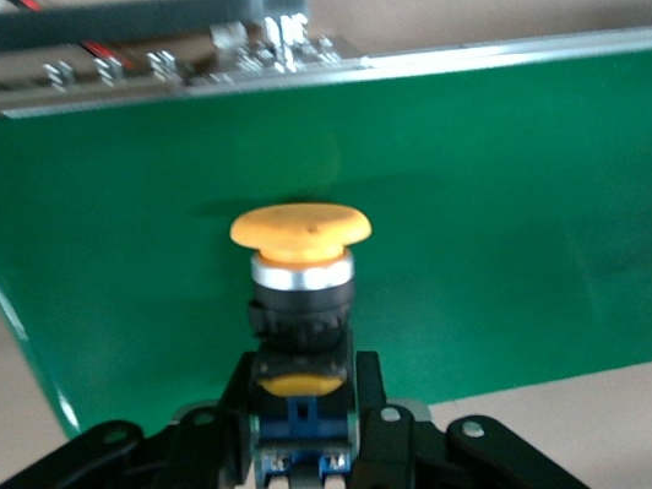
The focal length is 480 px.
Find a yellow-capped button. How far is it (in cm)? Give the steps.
Location: (300, 234)
Edges: (231, 234), (369, 234)
Apparent span = 369 − 231 = 138 px
Actual span ≈ 3.9 cm
Depth = focal length × actual span / apparent span = 480 × 3.9 / 138 = 13.6 cm
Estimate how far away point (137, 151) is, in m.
0.14
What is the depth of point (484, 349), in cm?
19.9
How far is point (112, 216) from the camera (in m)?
0.15
